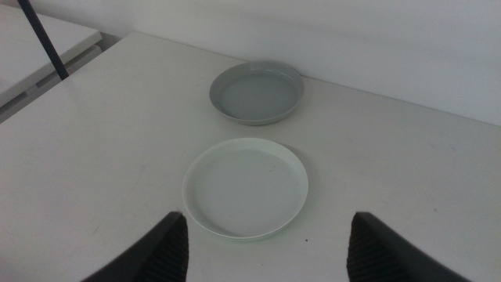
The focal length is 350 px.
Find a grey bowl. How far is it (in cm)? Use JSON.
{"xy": [258, 88], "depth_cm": 71.3}
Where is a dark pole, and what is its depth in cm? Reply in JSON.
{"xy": [52, 57], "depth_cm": 75.4}
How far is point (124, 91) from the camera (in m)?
0.740
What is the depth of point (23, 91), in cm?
80.4
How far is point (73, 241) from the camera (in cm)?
49.9
